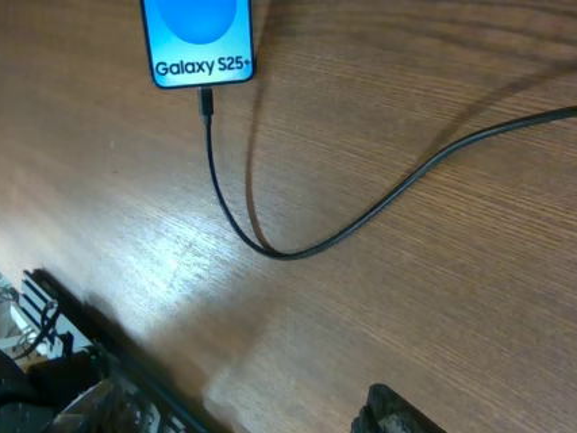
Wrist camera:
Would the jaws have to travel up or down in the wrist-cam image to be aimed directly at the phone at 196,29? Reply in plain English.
Should be up.
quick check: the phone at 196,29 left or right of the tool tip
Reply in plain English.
My answer: left.
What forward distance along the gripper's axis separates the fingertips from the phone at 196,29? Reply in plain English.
Roughly 24.8 centimeters ahead of the tips.
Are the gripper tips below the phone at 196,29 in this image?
Yes.
